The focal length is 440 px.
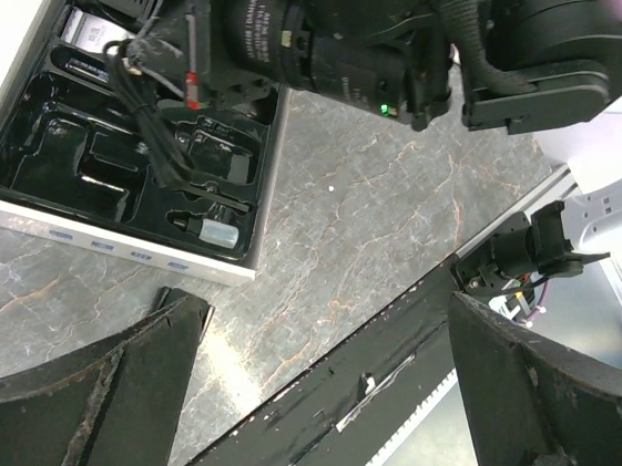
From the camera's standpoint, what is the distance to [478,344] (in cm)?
11.4

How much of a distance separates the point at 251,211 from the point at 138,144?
0.375 feet

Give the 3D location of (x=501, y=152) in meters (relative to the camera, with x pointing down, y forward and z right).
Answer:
(-0.132, 0.697, 0.310)

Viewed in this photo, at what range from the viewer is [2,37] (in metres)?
0.318

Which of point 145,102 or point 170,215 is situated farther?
point 170,215

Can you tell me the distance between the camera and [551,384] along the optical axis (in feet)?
0.252

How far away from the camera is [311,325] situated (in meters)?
0.448

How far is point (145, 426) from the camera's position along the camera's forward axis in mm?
104

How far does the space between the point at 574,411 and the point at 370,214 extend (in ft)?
1.507

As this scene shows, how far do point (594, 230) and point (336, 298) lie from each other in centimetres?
29.6

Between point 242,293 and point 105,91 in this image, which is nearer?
point 105,91

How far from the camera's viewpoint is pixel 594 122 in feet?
2.345

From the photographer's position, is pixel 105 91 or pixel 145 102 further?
pixel 105 91

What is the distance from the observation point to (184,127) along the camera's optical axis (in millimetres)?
379

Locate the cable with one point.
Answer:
(146,116)

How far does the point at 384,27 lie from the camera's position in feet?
0.540

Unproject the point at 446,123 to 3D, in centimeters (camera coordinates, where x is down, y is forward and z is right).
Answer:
(-16.3, 64.2, 20.1)

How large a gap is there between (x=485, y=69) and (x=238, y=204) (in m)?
0.254
